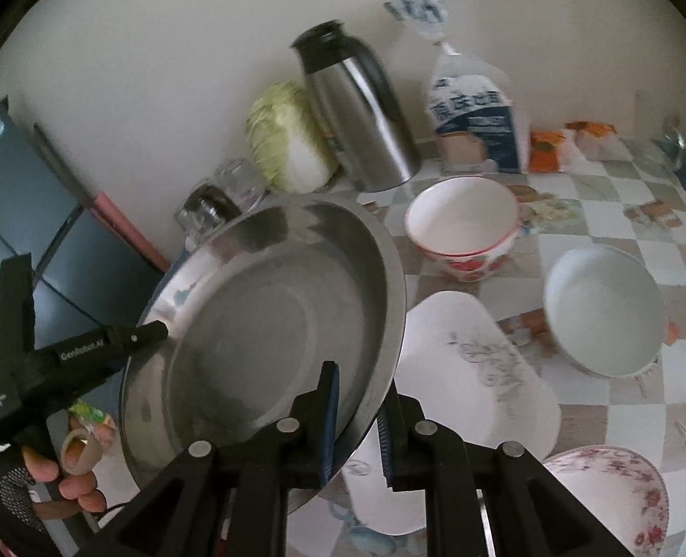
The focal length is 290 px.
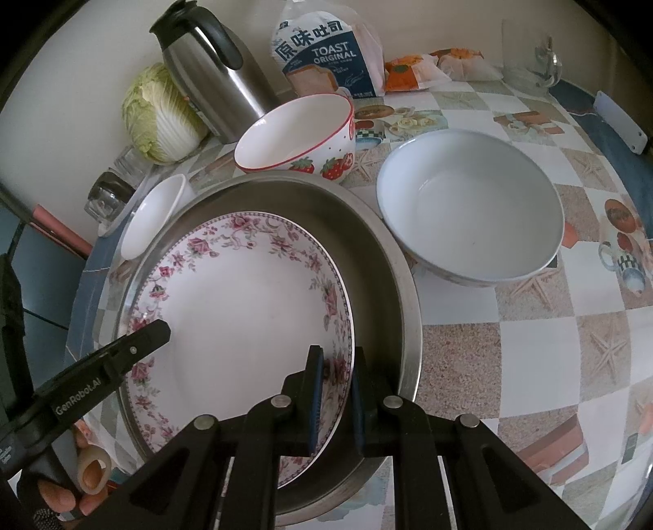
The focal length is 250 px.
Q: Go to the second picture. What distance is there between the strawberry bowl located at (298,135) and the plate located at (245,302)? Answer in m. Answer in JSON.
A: {"estimate_m": 0.186}
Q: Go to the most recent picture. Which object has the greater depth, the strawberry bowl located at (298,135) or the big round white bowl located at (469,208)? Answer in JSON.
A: {"estimate": "strawberry bowl"}
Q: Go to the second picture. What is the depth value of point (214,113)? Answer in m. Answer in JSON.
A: {"estimate_m": 0.288}
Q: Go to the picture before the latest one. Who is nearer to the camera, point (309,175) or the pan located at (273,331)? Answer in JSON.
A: {"estimate": "pan located at (273,331)"}
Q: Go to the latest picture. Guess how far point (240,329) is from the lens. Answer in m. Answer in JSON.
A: {"estimate_m": 0.160}
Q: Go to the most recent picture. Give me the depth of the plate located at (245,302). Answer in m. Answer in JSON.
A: {"estimate_m": 0.165}
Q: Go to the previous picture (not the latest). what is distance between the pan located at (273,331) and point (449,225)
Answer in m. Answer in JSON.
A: {"estimate_m": 0.232}
